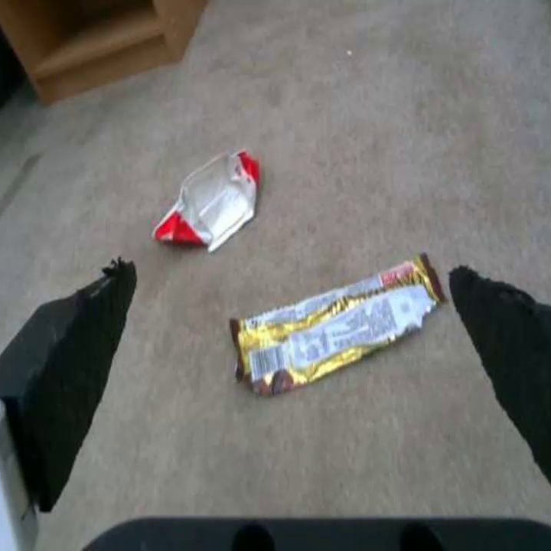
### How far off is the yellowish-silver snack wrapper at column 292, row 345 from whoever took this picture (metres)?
about 0.357 m

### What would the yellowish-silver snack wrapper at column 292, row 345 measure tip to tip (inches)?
about 7.9 in

